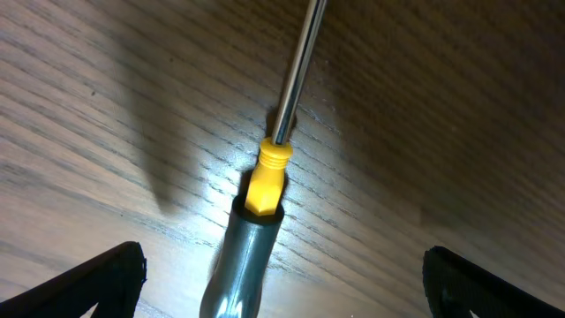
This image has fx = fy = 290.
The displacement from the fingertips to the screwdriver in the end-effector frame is 2 centimeters to the left, 2 centimeters down and 0 centimeters forward.
